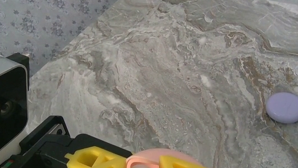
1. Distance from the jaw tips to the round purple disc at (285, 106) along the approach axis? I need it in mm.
203 mm.
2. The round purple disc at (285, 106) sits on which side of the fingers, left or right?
Right.
